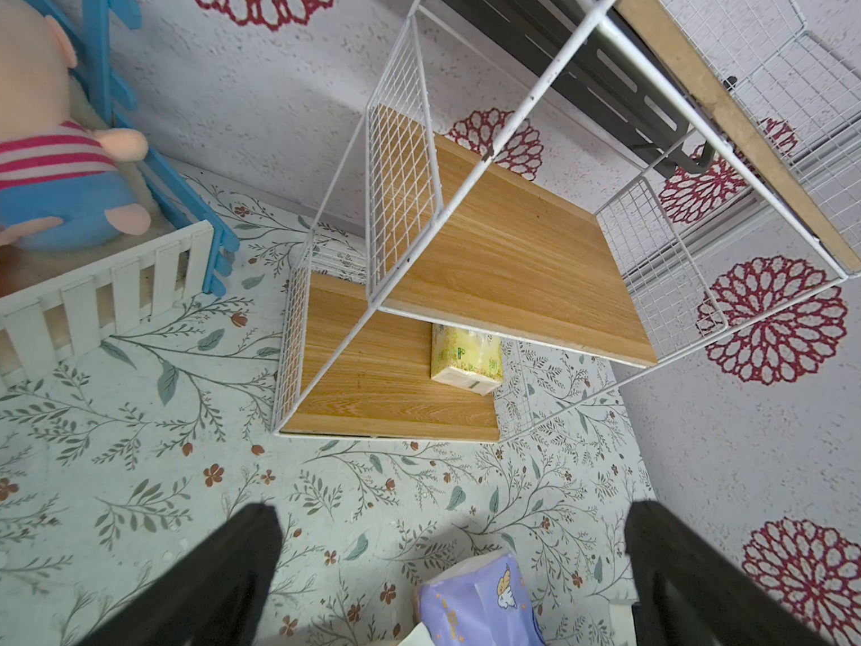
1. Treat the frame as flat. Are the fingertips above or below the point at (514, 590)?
Above.
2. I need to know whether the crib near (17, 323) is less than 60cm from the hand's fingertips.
Yes.
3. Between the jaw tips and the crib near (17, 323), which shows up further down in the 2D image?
The jaw tips.
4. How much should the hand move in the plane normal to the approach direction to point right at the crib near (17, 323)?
29.4cm to the left, then 3.3cm down.
